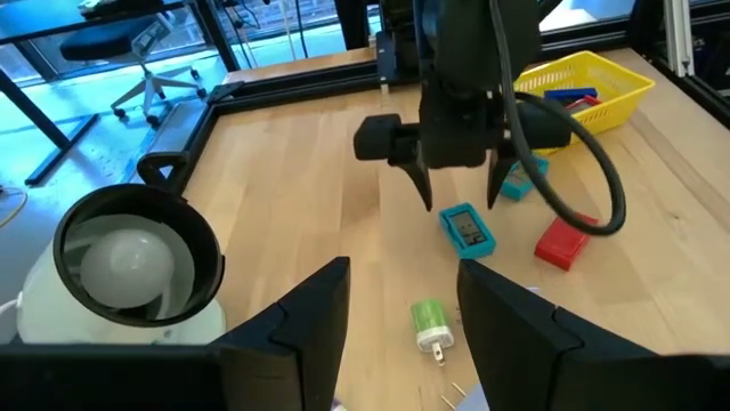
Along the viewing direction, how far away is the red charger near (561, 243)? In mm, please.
351 millimetres
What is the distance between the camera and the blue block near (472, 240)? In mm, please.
376 millimetres
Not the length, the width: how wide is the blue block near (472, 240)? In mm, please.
39 millimetres
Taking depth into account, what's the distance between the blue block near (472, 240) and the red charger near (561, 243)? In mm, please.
82 millimetres
